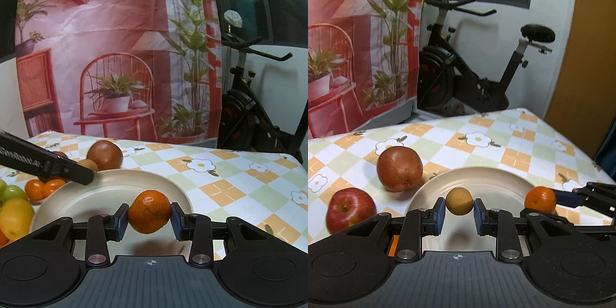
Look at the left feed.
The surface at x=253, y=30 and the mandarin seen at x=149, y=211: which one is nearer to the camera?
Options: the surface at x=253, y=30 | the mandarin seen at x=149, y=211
the mandarin seen at x=149, y=211
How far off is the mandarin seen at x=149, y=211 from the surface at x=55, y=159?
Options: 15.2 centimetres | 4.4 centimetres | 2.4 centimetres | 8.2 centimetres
8.2 centimetres
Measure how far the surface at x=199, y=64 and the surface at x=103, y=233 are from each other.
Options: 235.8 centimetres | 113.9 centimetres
113.9 centimetres
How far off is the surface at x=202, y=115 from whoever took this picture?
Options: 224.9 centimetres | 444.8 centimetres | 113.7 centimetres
113.7 centimetres
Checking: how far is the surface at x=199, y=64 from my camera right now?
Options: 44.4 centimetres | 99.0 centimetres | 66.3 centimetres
99.0 centimetres
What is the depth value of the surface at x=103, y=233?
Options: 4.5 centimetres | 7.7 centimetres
7.7 centimetres
